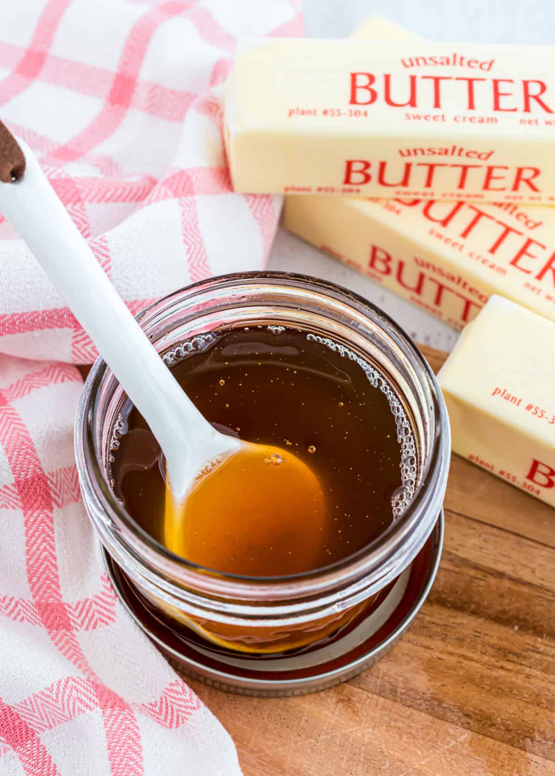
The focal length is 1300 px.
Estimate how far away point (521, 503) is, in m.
0.355
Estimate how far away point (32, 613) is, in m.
0.333
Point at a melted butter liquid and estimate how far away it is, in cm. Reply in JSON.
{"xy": [306, 438], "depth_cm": 30.9}
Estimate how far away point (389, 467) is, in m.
0.304
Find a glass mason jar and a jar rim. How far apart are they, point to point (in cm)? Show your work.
Glass mason jar: at (252, 595), depth ≈ 26.8 cm
Jar rim: at (243, 581), depth ≈ 26.6 cm
Gap across the image ≈ 0.4 cm
Depth gap = 26.8 − 26.6 = 0.2 cm
Total distance = √(gap across the image² + depth gap²) = √(0.4² + 0.2²) = 0.4 cm
